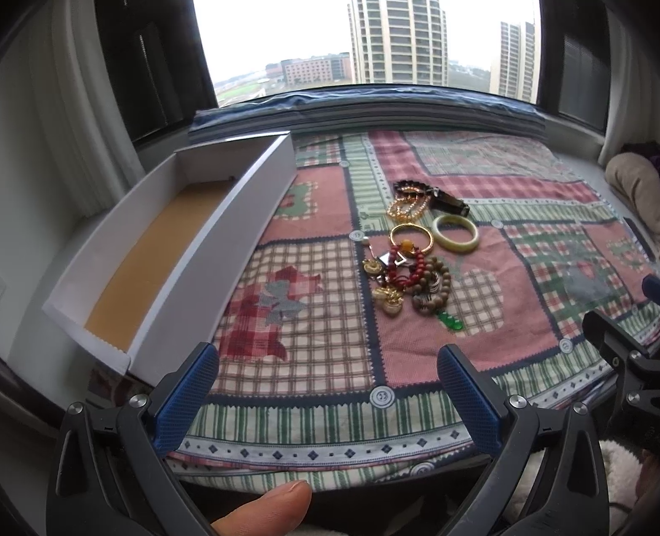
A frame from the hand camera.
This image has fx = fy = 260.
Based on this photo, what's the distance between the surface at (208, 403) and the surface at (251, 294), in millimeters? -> ~148 millimeters
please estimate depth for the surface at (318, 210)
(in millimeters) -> That's 438 millimeters.
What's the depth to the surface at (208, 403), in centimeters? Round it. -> Depth: 23 centimeters.
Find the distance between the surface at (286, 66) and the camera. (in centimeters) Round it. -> 66 centimeters or so.
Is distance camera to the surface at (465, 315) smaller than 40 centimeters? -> yes
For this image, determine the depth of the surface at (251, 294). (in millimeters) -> It's about 324 millimeters away.
